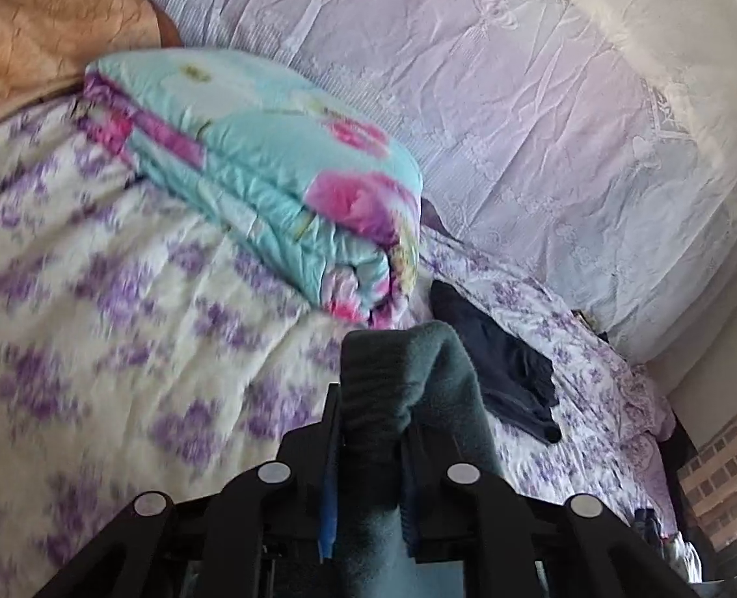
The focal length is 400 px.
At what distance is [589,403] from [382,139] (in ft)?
2.374

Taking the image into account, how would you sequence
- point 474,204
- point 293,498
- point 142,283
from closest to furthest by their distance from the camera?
1. point 293,498
2. point 142,283
3. point 474,204

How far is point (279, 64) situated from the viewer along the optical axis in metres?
0.606

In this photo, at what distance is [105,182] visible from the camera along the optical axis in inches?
11.87

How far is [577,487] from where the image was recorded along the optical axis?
53.8 centimetres

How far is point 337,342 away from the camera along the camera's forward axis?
1.261 ft

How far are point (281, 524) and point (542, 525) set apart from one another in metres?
0.048

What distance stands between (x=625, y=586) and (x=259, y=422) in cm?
25.0

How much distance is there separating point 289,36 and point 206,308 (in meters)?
0.581

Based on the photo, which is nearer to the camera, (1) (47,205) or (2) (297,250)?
(1) (47,205)

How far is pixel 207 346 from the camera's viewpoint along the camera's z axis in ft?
0.900

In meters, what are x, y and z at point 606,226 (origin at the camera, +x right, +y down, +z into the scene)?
(0.520, -0.158, 0.754)

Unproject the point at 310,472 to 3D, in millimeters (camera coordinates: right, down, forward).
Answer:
(-12, 35, 76)

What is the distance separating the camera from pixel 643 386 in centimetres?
90.0

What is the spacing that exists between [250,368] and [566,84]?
2.517 ft

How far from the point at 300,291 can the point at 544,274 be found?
2.028 feet

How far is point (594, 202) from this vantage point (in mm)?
742

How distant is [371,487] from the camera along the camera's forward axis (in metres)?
0.094

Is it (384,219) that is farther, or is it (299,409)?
(384,219)

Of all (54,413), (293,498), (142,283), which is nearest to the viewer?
(293,498)

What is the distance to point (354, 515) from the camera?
0.091 meters

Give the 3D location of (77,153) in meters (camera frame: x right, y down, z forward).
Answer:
(-0.272, -0.137, 0.283)

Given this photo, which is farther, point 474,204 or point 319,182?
point 474,204
